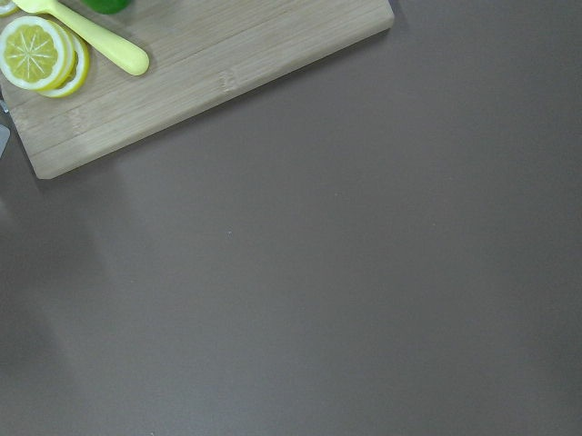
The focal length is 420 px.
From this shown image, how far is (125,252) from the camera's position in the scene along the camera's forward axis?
1.249 feet

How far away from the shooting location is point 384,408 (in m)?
0.374

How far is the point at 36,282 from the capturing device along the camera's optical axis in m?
0.388

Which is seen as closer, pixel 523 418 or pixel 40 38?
pixel 40 38

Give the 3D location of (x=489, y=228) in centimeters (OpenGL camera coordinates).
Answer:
(16.8, -0.7, -35.9)

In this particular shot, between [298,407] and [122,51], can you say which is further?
[298,407]

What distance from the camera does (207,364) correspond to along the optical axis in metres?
0.382

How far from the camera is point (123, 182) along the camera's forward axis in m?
0.377

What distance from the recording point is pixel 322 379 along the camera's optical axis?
37.6 cm

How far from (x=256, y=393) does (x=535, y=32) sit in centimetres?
39.0

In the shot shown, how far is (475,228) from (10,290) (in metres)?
0.421

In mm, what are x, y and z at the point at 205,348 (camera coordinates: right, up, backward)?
(-77, -115, -381)

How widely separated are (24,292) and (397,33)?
40.6cm

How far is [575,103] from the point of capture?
0.349 meters

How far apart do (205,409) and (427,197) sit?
27.4cm

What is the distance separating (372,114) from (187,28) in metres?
0.170

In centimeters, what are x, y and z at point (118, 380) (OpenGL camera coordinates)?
(-15.9, -14.7, -38.8)

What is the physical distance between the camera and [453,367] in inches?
14.49

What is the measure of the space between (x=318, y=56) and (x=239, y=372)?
0.283 meters

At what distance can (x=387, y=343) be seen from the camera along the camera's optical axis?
1.215ft
